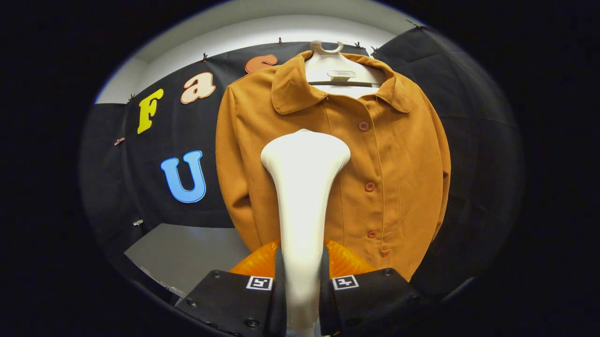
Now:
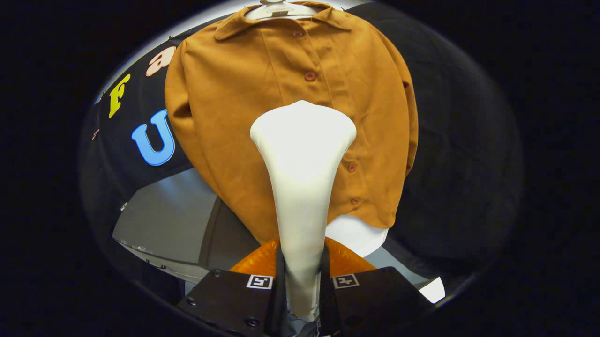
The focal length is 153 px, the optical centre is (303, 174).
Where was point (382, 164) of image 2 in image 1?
[414, 246]
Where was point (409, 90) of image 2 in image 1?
[447, 180]
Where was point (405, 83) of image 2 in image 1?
[445, 173]
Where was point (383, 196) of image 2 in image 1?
[409, 268]
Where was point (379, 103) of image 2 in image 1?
[422, 197]
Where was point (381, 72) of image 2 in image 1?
[428, 166]
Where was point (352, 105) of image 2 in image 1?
[401, 204]
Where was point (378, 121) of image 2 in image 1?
[418, 214]
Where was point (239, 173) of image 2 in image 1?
hidden
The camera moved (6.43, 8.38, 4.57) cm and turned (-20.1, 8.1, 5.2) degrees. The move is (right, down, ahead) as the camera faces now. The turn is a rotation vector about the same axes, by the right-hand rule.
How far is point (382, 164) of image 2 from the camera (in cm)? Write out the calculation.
Same point in image 1: (414, 246)
Lens distortion: too large to triangulate
Estimated depth ≈ 25.3 cm
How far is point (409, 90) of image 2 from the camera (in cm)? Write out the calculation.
Same point in image 1: (447, 180)
Lens distortion: too large to triangulate
Estimated depth ≈ 19.7 cm
